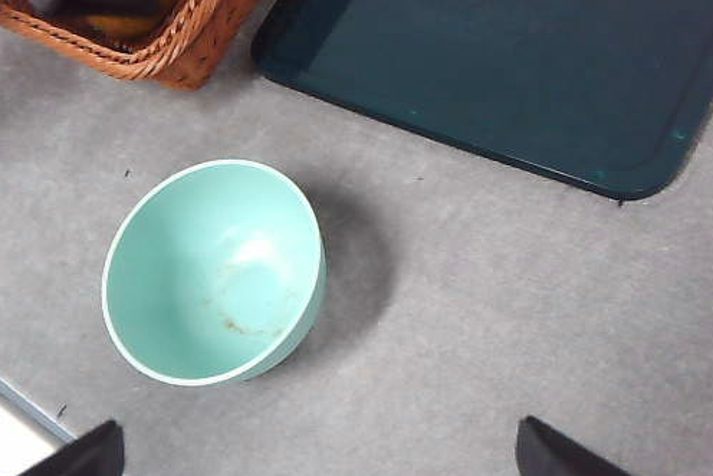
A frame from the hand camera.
Does the dark teal tray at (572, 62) appear on the left or right relative to the tool tip? Tell me briefly.
The dark teal tray? right.
With 50 cm more along my pointing direction, would I still be short of the dark teal tray?
no
Up or down from the gripper's aim in the wrist cam: how far to the dark teal tray in cm? Round it. Tell me briefly.
Just 6 cm up.
